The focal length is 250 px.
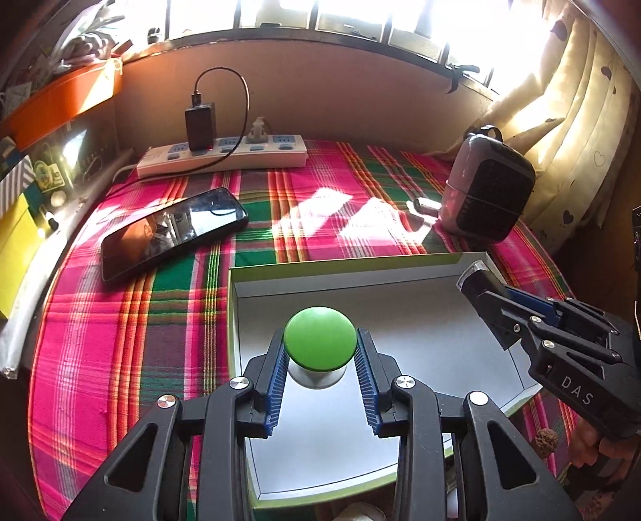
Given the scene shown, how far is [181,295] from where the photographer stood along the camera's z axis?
176 mm

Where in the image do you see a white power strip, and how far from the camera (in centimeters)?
(267,160), 30.7 centimeters

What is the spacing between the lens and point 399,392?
7.2cm

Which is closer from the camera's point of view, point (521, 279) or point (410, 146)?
point (521, 279)

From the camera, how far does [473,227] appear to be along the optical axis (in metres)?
0.257

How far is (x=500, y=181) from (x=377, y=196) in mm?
162

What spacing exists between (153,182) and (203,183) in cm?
8.6

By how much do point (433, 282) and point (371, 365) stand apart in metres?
0.161

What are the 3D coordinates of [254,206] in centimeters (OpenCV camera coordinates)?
(-7.1, -7.2, 25.7)

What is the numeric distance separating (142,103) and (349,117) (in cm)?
41.6

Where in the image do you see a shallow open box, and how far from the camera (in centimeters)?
(401, 277), 20.6 centimeters

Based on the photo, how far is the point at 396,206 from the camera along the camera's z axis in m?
0.298

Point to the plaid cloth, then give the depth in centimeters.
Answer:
(120,341), 14.1 centimeters

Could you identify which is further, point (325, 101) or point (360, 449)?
point (325, 101)

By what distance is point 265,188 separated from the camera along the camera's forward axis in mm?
283

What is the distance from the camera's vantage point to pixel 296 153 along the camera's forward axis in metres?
0.311

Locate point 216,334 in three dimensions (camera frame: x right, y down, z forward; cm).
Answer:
(-7.5, 4.4, 16.3)

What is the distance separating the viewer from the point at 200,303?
0.175 metres

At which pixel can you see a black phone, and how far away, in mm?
[172,231], 204 mm

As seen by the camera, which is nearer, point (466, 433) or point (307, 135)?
point (466, 433)

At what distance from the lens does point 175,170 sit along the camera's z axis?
28.0cm
